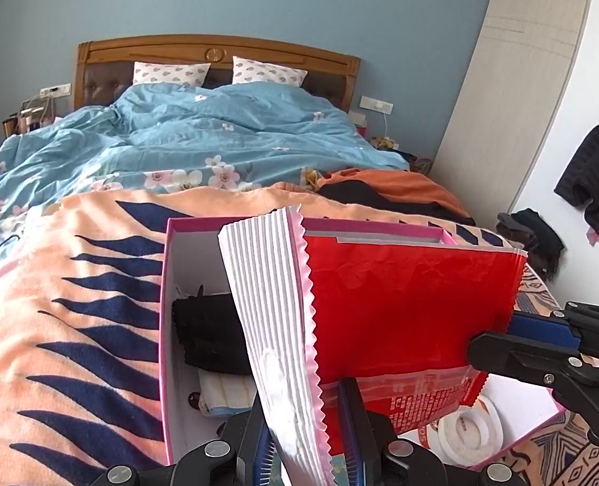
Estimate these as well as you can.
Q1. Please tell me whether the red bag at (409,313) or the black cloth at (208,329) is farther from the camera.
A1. The black cloth is the more distant one.

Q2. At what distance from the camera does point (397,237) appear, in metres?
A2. Estimated at 0.34 metres.

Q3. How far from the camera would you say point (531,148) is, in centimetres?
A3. The camera is 151 centimetres from point (531,148).

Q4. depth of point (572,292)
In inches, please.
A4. The depth is 48 inches.

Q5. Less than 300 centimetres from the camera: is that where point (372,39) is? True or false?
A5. true

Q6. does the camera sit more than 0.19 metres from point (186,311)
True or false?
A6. true

